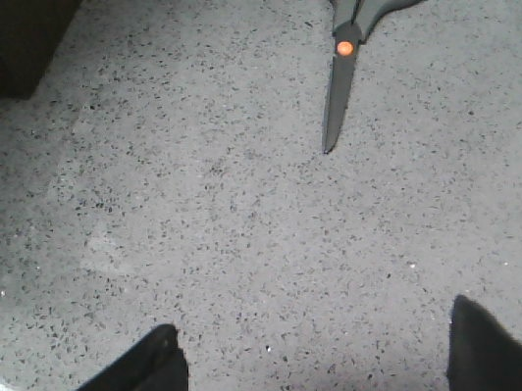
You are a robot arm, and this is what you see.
Before grasping the scissors located at (356,17), does the gripper need to go left?
Answer:
No.
What distance along the pointing axis separates the jaws from the scissors located at (356,17)? (Unit: cm) Leave out the unit.
Answer:
26.5
Teleop question: on the wrist feed, do I drive up or down to aim at the scissors located at (356,17)?
Answer:
up
